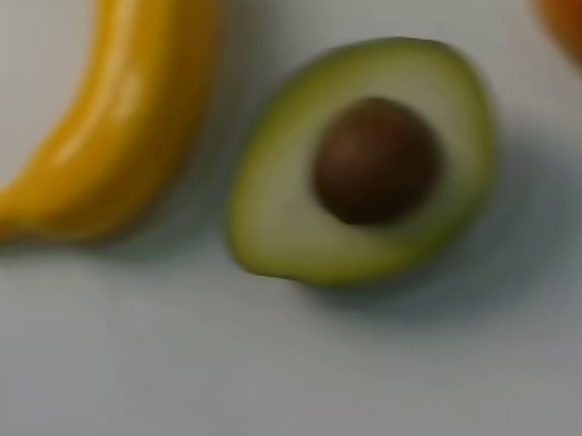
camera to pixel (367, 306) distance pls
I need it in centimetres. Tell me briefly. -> The distance from the camera to pixel (367, 306) is 31.8 cm.
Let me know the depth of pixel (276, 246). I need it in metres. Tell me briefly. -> From the lens, pixel (276, 246) is about 0.291 m away.
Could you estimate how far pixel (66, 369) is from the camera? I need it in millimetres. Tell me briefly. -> Pixel (66, 369) lies at roughly 330 mm from the camera.
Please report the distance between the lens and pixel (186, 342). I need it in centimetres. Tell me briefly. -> Pixel (186, 342) has a depth from the camera of 32.5 cm.
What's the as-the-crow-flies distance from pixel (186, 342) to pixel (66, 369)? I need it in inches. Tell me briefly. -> Pixel (186, 342) and pixel (66, 369) sit about 1.6 in from each other.
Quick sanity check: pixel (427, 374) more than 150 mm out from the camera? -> yes
